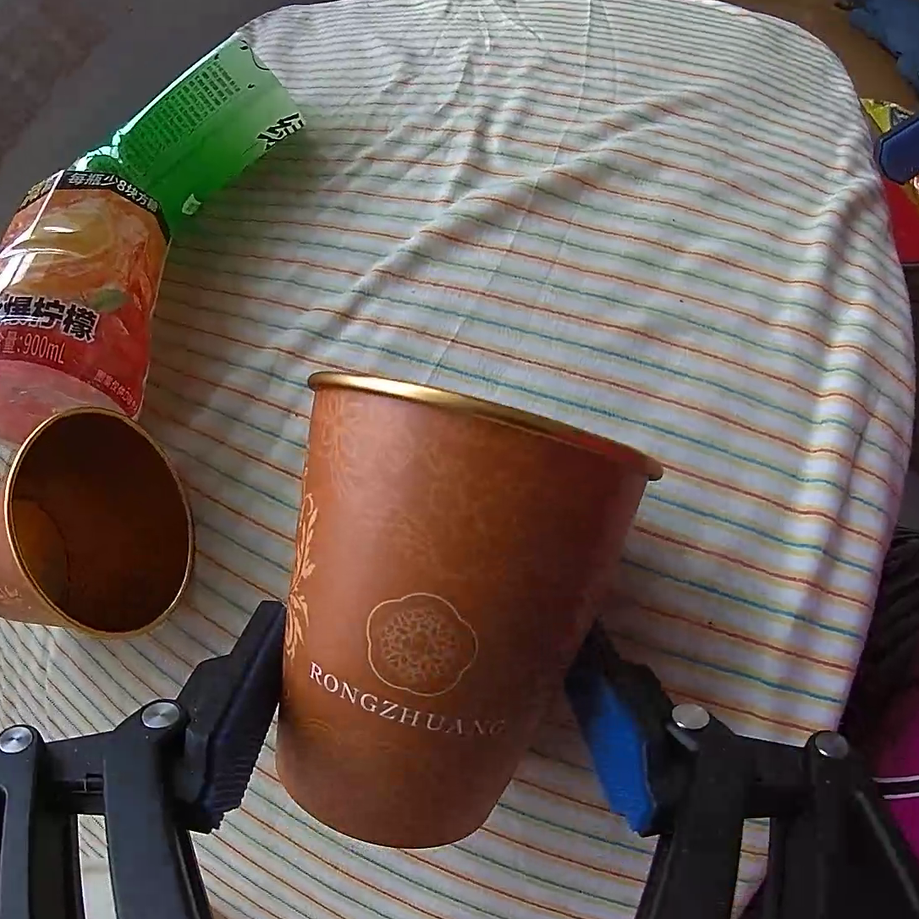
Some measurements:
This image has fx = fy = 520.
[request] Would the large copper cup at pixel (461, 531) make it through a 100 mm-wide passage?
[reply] yes
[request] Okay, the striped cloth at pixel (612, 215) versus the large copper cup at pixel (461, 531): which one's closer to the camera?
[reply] the large copper cup
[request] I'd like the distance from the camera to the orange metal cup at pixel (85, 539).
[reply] 174 mm
